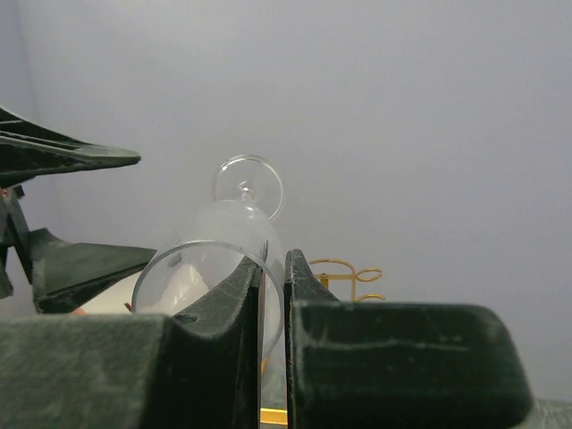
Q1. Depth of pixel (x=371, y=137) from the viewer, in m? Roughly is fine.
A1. Estimated at 0.59 m.

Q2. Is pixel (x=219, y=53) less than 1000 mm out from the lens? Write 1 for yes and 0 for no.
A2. 1

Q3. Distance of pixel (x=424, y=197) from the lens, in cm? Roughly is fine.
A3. That's 61 cm.

